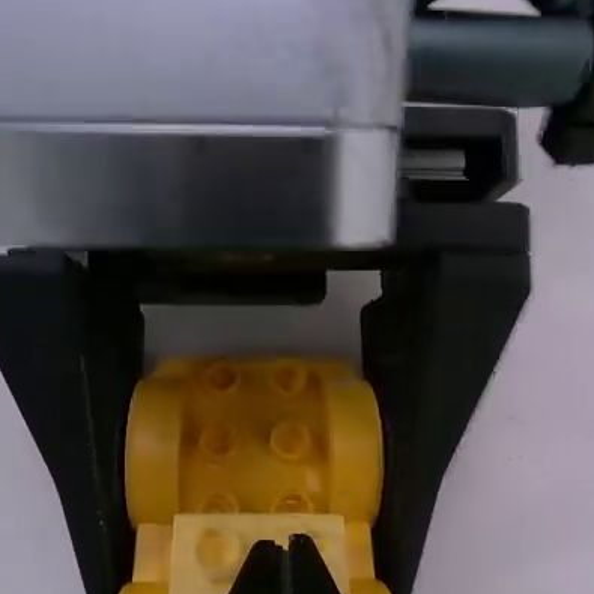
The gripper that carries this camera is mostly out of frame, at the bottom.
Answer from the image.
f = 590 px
Q: would 0.66 in of forward travel leave the gripper short of the yellow car at <251, 460>
A: Yes
